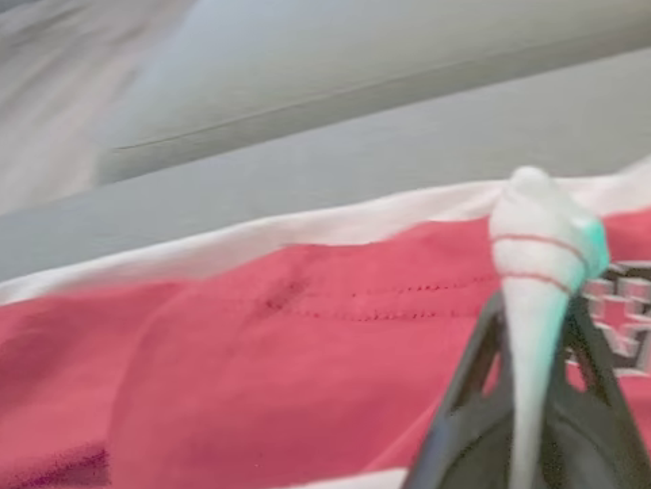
How far is the surface at (26,237) away from the surface at (477,64) (cm)?
The straight-line distance between the surface at (26,237) and the surface at (477,64) is 32.8 centimetres.
Would you say the surface at (280,184) or the surface at (477,64) is farther from the camera?
Out of the surface at (280,184) and the surface at (477,64), the one further from the camera is the surface at (477,64).
depth of the surface at (393,370)
I need it in cm.
The surface at (393,370) is at a depth of 18.1 centimetres.
In this picture, how far from the camera is the surface at (26,237) (cm)?
From the viewpoint of this photo, the surface at (26,237) is 37.8 centimetres away.
The surface at (473,194) is it farther from camera than the surface at (279,103)?
no
Is the separation between the surface at (213,444) and the camera under 40 centimetres?
yes
How distant is the surface at (213,444) from the surface at (473,194) (cm)?
Measured in 3D, the distance from the surface at (473,194) to the surface at (213,444) is 12.8 centimetres.
